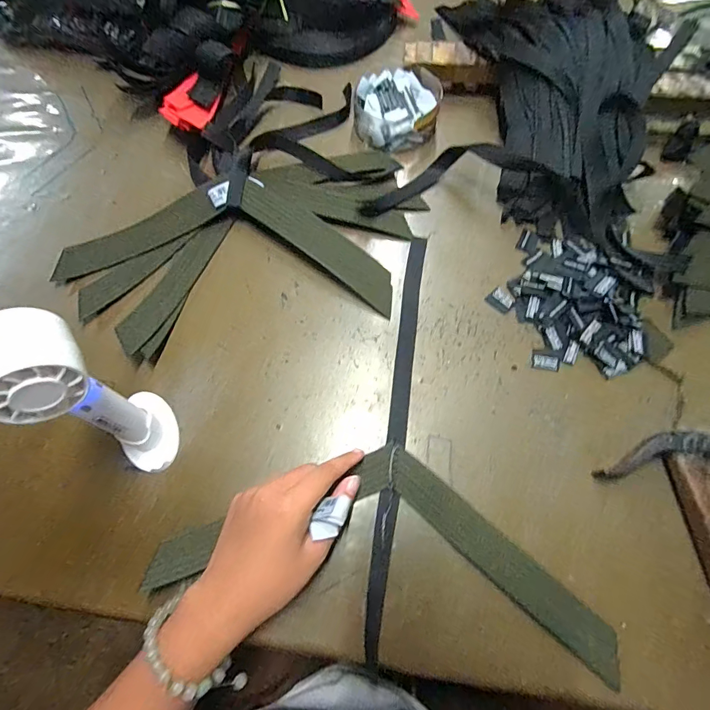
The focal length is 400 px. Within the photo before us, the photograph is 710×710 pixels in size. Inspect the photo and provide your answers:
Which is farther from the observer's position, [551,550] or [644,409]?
[644,409]

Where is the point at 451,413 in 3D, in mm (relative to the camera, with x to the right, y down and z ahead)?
(85, 52, 352)

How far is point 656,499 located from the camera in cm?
32.6

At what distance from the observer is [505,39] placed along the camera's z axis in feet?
1.48

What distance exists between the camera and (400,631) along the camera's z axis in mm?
295

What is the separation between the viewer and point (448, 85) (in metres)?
0.50

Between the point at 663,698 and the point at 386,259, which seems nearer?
the point at 663,698

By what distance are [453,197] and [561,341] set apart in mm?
191

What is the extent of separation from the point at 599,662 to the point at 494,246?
0.35 meters

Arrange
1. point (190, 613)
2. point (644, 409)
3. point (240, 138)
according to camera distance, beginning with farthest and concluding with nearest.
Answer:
point (240, 138) > point (644, 409) > point (190, 613)

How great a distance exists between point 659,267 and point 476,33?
13.61 inches

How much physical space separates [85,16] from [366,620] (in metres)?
0.74

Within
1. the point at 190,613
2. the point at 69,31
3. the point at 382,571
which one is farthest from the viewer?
the point at 69,31

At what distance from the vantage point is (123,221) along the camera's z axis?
0.44 m

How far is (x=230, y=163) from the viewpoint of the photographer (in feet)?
1.40

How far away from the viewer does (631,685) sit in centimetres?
27.7

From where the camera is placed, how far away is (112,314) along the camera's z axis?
1.291 ft

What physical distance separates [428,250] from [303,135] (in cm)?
21.0

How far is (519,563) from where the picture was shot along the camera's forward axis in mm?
307

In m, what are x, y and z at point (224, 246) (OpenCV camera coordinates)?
(-0.137, -0.113, 0.419)

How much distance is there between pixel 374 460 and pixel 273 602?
0.412 ft

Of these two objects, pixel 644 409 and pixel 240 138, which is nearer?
pixel 644 409

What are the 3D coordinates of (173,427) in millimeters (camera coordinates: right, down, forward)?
(-162, 65, 356)
